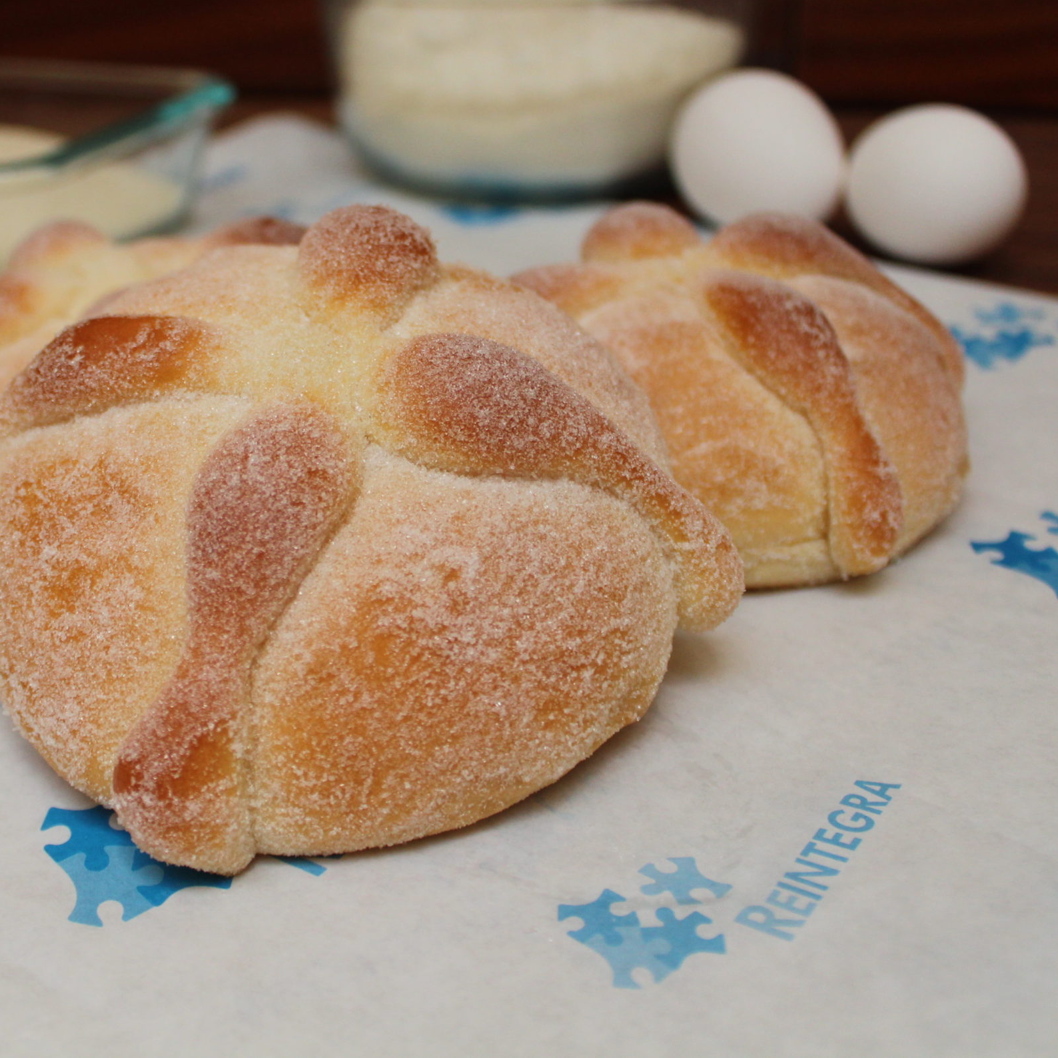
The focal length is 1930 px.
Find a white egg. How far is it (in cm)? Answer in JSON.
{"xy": [935, 184], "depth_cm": 47.4}
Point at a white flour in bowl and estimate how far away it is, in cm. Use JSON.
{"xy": [521, 86], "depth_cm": 52.7}
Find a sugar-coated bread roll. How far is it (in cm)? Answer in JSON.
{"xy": [324, 547], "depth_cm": 32.2}
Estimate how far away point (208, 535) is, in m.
0.32
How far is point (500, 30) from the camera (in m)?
0.52
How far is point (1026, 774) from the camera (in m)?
0.33
